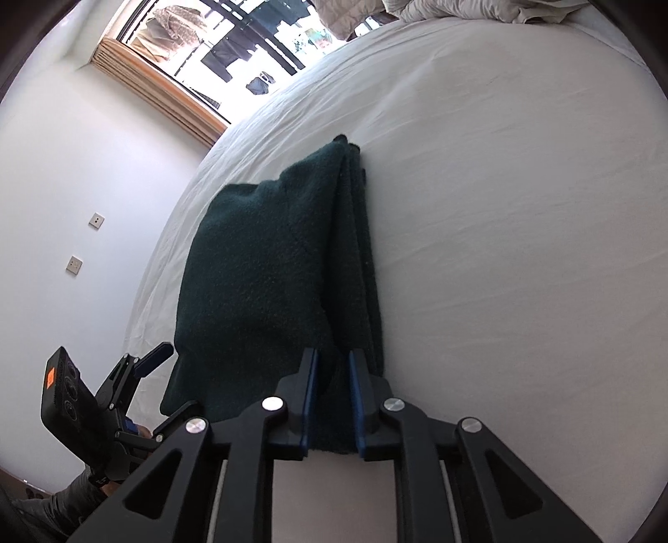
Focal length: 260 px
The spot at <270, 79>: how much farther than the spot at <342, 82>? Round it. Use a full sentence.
Measured from the camera, the spot at <270, 79> sits behind the spot at <342, 82> by 214 centimeters.
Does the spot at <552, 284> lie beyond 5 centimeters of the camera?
Yes
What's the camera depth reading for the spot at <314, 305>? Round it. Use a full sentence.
The distance from the camera to the spot at <314, 305> comes out to 15 centimeters.
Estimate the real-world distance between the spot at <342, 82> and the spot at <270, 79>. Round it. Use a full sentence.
Taking depth into account, the spot at <342, 82> and the spot at <270, 79> are 336 centimeters apart.
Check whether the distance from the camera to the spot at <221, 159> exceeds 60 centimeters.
Yes
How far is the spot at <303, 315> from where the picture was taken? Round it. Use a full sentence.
From the viewpoint of this photo, the spot at <303, 315> is 14 centimeters away.
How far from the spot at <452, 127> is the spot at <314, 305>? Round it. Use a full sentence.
From the spot at <314, 305> to the spot at <452, 127> it is 20 centimeters.
